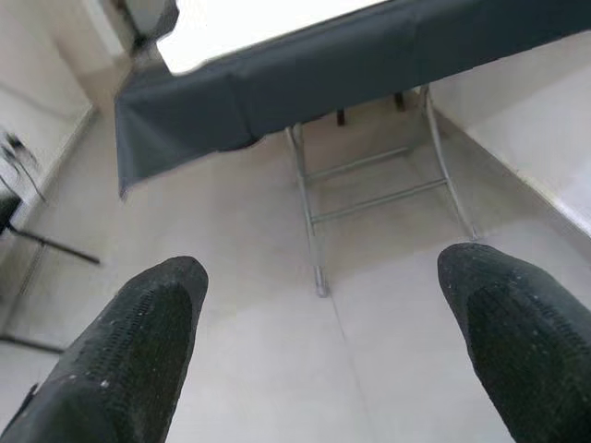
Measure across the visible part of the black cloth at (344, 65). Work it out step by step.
Physical size ≈ 10.8 cm
Edges: (329, 21), (358, 102)
Size in pixels = √((358 - 329)² + (102 - 21)²) = 86 px
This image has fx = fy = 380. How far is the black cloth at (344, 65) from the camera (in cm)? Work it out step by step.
Depth = focal length × physical size / size in pixels = 380 × 10.8 / 86 = 47.7 cm
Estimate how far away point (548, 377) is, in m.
0.061
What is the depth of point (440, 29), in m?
0.471
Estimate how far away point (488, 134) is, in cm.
115.0
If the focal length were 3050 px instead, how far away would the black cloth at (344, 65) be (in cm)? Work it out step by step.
Depth = focal length × physical size / size in pixels = 3050 × 10.8 / 86 = 383.0 cm
